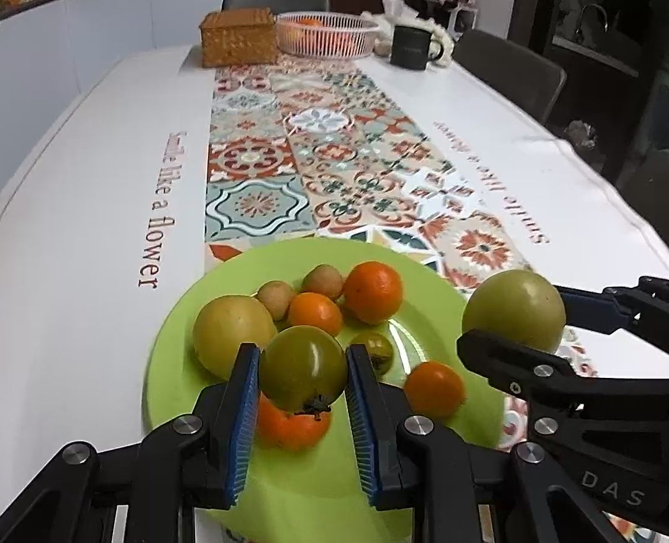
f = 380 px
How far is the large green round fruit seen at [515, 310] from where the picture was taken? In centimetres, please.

14.4 cm.

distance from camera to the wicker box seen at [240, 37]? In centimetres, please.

61.4 cm.

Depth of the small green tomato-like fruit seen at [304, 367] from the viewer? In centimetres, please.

10.7 cm.

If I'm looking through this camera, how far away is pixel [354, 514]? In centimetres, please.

16.0 cm.

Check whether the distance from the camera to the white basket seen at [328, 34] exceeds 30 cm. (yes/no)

Yes.

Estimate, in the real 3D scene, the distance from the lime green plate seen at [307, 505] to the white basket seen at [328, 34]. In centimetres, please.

80.7 cm.

